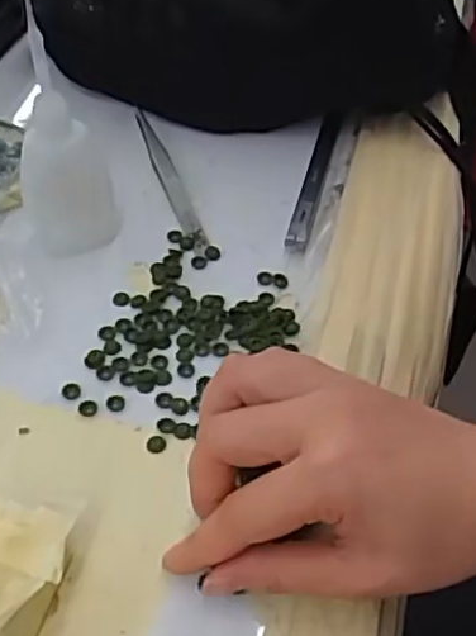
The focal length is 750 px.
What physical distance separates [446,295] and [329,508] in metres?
0.192

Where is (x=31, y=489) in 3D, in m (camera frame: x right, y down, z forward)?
(-0.085, 0.071, 0.307)

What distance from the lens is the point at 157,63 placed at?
1.524 ft

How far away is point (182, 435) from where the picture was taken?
326 millimetres

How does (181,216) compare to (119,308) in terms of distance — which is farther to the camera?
(181,216)

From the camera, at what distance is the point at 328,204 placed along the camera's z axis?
0.425 meters

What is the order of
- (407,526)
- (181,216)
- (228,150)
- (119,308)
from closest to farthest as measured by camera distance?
(407,526)
(119,308)
(181,216)
(228,150)

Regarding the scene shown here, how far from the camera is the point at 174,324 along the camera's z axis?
14.42 inches

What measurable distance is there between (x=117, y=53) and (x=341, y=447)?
1.030ft

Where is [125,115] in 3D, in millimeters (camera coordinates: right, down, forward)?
(-68, -122, 478)

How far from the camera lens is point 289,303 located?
37.8 centimetres

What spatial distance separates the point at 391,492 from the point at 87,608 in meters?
0.125

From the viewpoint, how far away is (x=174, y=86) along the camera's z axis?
477 millimetres

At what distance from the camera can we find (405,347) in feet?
1.172

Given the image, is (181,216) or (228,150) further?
(228,150)

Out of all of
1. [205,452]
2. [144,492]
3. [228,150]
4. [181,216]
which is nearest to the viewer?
[205,452]

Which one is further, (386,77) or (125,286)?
(386,77)

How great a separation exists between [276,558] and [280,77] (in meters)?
0.316

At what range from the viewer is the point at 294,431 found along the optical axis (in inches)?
10.06

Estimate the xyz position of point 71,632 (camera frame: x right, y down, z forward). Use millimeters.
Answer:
(-61, 116, 269)

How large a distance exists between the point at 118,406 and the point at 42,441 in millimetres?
36

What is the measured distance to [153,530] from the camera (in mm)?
295

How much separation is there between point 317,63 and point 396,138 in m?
0.068
